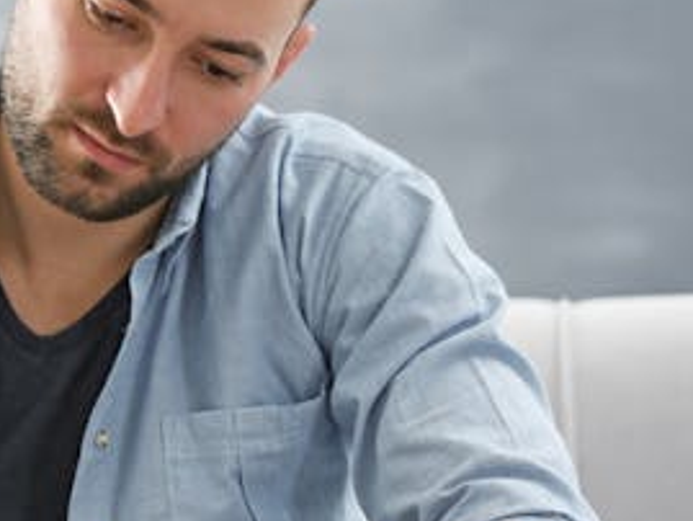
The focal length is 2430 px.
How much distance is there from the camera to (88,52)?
5.41 feet

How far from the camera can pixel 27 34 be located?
1704mm

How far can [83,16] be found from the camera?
165 centimetres

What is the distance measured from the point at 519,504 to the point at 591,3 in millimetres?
2121

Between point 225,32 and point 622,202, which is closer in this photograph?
point 225,32

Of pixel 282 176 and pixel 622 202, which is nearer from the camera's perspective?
pixel 282 176

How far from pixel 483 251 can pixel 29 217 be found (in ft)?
6.05

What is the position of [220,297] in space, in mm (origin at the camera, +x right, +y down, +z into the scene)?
(-90, 26, 1732)

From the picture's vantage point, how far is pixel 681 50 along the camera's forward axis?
3.57m

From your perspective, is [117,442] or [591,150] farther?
[591,150]

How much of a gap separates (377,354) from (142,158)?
0.21m

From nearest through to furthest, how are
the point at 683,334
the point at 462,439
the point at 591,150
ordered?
the point at 462,439, the point at 683,334, the point at 591,150

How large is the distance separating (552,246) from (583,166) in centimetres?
12

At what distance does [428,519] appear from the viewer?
5.22ft

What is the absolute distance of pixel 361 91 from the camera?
3.58 meters

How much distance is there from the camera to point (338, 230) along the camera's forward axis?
1.74 meters

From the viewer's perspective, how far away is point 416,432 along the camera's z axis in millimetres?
1618

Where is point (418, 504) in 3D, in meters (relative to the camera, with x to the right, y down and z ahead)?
(0.05, 0.16, 1.60)

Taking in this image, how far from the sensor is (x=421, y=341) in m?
1.67

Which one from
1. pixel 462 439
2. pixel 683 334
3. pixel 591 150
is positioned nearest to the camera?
pixel 462 439

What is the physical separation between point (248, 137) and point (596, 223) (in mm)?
1795

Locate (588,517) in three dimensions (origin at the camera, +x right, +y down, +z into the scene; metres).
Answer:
(0.15, 0.16, 1.57)

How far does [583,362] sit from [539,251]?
143 centimetres
